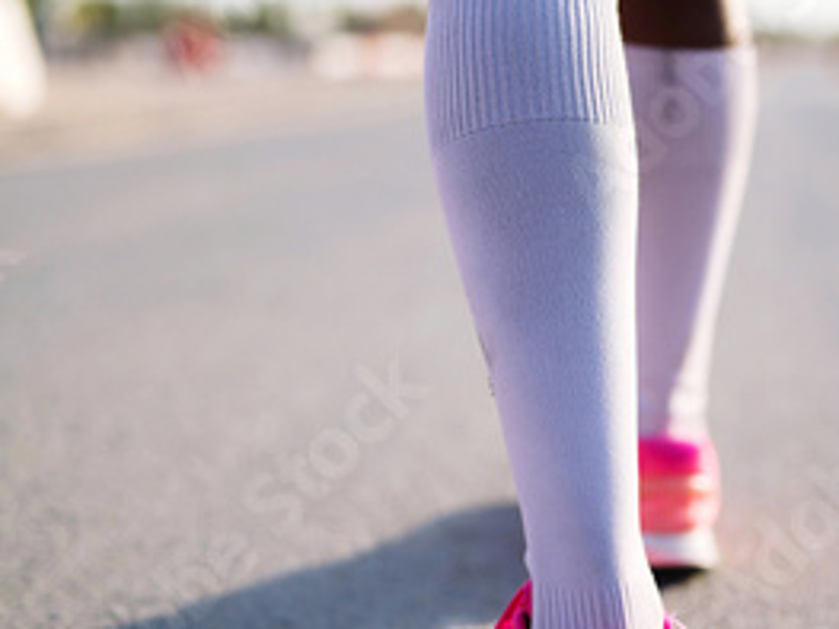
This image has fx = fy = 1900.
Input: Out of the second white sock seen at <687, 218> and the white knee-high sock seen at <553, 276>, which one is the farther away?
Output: The second white sock
